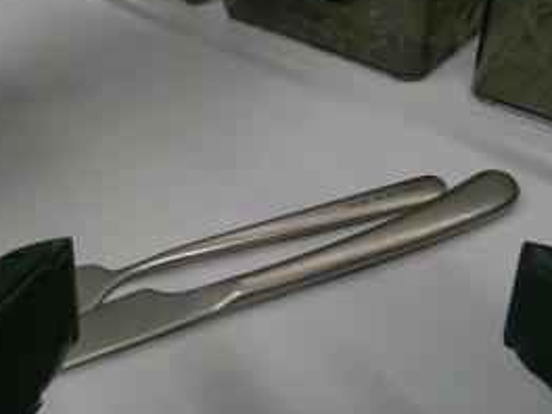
* **measured depth of the spot at pixel (116, 88):** 26.8cm.
* **measured depth of the fork at (220, 245):** 17.3cm.
* **measured depth of the spot at pixel (249, 24):** 28.9cm.
* **measured depth of the spot at pixel (316, 36):** 25.1cm.
* **measured depth of the spot at pixel (494, 402):** 12.3cm.
* **measured depth of the spot at pixel (477, 28):** 23.8cm.
* **camera range to the spot at pixel (101, 21):** 33.6cm.
